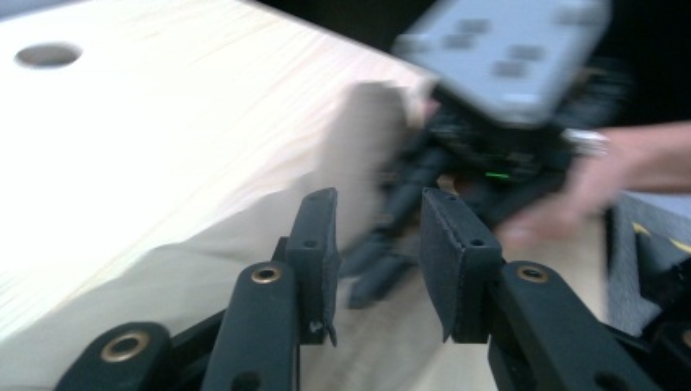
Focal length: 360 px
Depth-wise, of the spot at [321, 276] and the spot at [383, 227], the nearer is the spot at [321, 276].
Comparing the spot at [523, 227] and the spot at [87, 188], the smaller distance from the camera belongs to the spot at [523, 227].
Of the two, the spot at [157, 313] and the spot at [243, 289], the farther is the spot at [157, 313].
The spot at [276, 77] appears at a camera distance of 37.0 centimetres.
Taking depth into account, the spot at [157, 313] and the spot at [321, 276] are 16.4 centimetres apart.
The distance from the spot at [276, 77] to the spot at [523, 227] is 29.4 centimetres.
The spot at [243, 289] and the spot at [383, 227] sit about 11.9 centimetres from each other.
